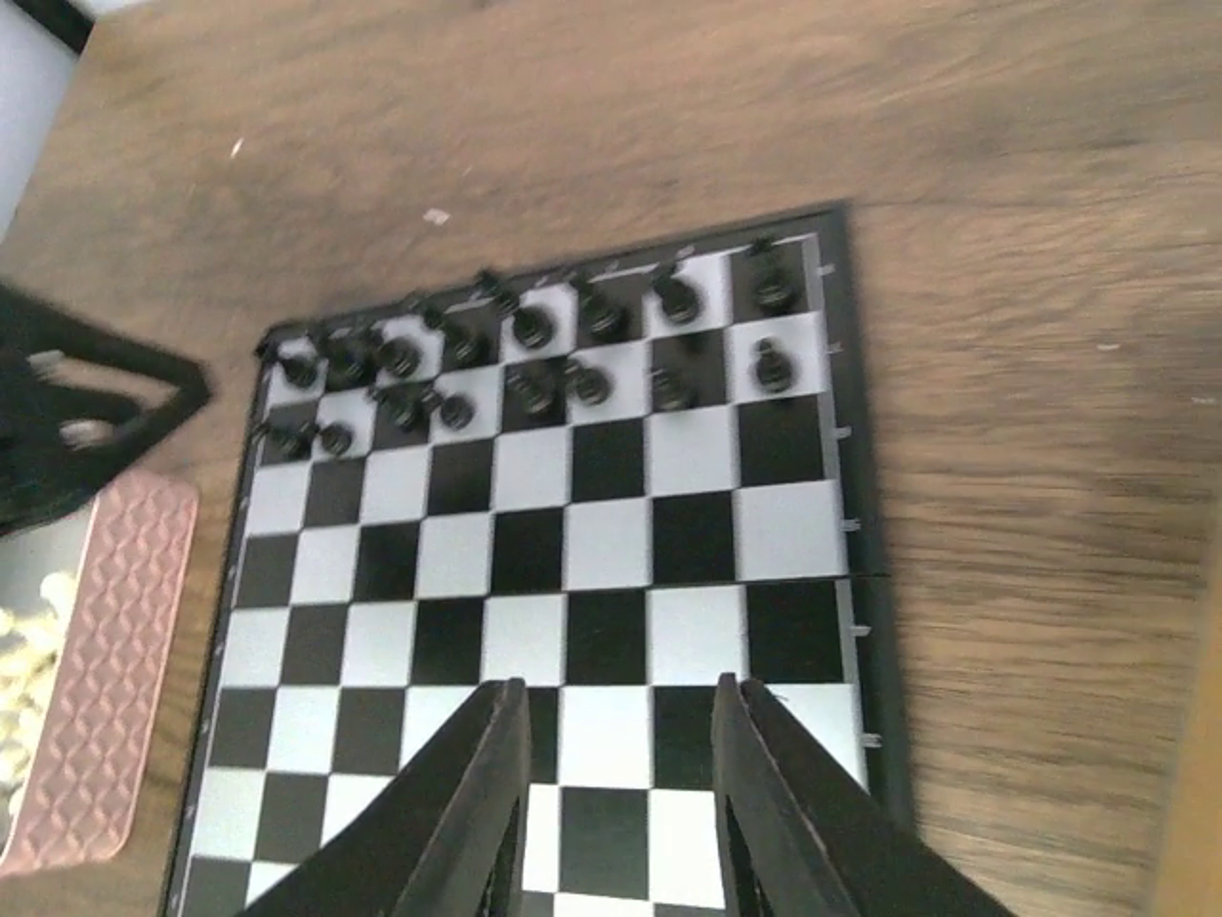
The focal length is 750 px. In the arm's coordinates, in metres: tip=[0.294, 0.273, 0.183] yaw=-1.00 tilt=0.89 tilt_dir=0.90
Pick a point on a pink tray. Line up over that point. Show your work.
Pink tray: at (79, 810)
Going straight down, the gripper lands at: (810, 747)
Error right in the picture ≈ -0.292 m
Error up in the picture ≈ -0.027 m
Picture right, in the arm's axes = (cos(yaw), sin(yaw)) = (cos(-1.00), sin(-1.00)) = (0.540, -0.841)
Picture up, in the arm's axes = (-sin(yaw), cos(yaw)) = (0.841, 0.540)
Move = error right · picture right + error up · picture up = -0.292 · (0.540, -0.841) + (-0.027) · (0.841, 0.540) = (-0.180, 0.231) m
Target = tip + move = (0.294, 0.273) + (-0.180, 0.231) = (0.114, 0.504) m
Length of the move = √((-0.180)² + 0.231²) = 0.293 m
Lined up before moving (within 0.02 m)? 0.293 ≥ 0.02, so no
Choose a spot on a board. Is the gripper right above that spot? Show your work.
Board: at (617, 553)
Going straight down, the gripper lands at: (810, 747)
Error right in the picture ≈ -0.059 m
Error up in the picture ≈ 0.064 m
Picture right, in the arm's axes = (cos(yaw), sin(yaw)) = (cos(-1.00), sin(-1.00)) = (0.540, -0.841)
Picture up, in the arm's axes = (-sin(yaw), cos(yaw)) = (0.841, 0.540)
Move = error right · picture right + error up · picture up = -0.059 · (0.540, -0.841) + 0.064 · (0.841, 0.540) = (0.022, 0.084) m
Target = tip + move = (0.294, 0.273) + (0.022, 0.084) = (0.316, 0.357) m
Length of the move = √(0.022² + 0.084²) = 0.087 m
Lined up (within 0.02 m)? 0.087 ≥ 0.02, so no
